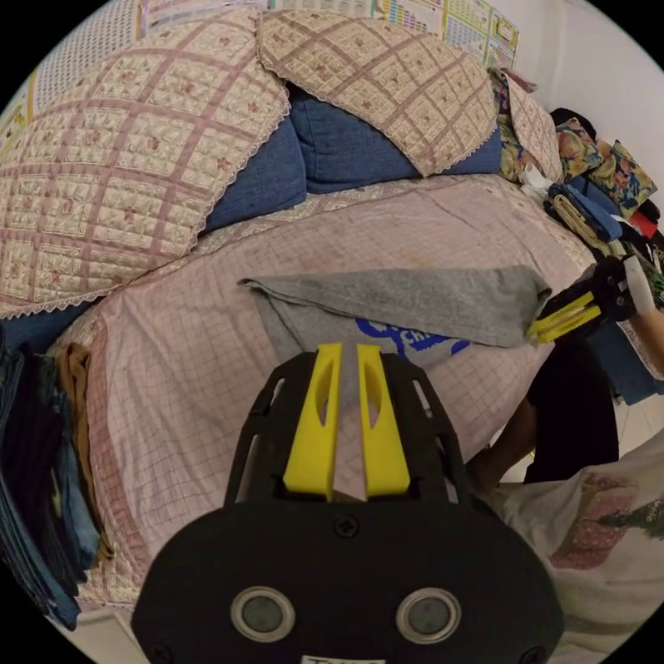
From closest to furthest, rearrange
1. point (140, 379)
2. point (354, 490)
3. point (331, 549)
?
1. point (331, 549)
2. point (354, 490)
3. point (140, 379)

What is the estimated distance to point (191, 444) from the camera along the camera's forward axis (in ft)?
0.995

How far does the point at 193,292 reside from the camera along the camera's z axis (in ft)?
1.541

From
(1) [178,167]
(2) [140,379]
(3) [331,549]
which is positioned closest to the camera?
(3) [331,549]

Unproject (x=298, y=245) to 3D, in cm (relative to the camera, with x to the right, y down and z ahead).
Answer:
(-8.3, -21.2, 54.7)

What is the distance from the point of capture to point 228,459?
0.965ft

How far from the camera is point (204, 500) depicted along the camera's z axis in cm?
26.0

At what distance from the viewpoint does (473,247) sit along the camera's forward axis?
22.19 inches

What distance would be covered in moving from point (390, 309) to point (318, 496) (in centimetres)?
40.6

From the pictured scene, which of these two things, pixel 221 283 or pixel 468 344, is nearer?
pixel 468 344

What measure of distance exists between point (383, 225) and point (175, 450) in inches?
27.17

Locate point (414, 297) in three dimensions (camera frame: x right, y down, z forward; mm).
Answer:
(167, -71, 451)

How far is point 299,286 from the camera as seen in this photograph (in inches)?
18.40

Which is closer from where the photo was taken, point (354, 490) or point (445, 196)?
point (354, 490)

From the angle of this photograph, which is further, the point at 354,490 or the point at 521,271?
the point at 521,271

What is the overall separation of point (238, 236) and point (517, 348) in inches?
28.89

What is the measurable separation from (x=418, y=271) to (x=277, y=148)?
518 millimetres

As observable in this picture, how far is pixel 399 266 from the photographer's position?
1.661 ft

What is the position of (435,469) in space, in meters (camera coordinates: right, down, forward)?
(0.031, 0.042, 0.059)

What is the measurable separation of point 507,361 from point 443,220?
480 mm

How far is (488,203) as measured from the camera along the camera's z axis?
748 mm

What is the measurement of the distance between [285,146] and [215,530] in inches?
30.89

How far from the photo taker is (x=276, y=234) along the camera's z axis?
0.575m
